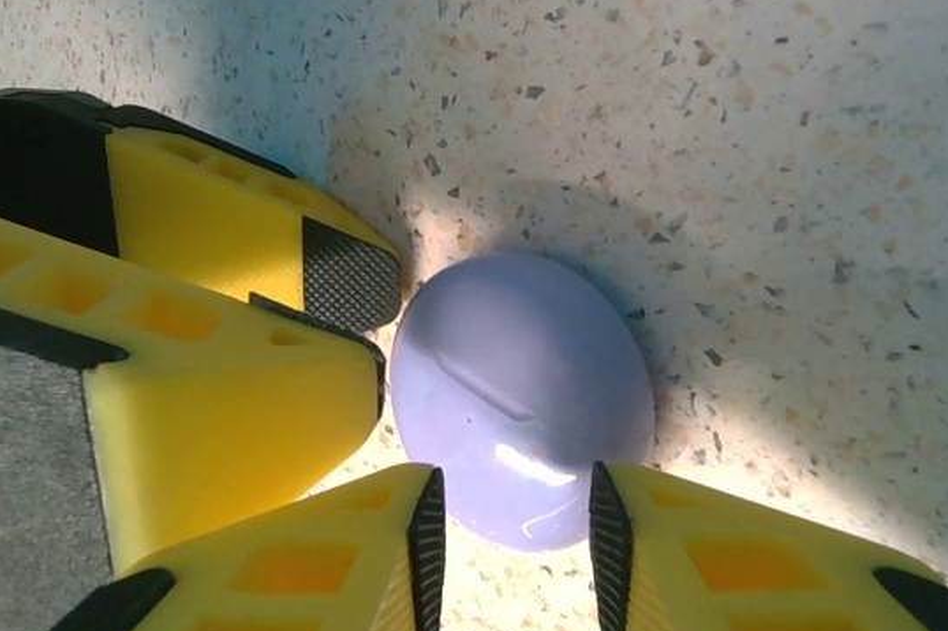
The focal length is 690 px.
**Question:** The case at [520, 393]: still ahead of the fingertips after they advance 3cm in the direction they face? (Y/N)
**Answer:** N.

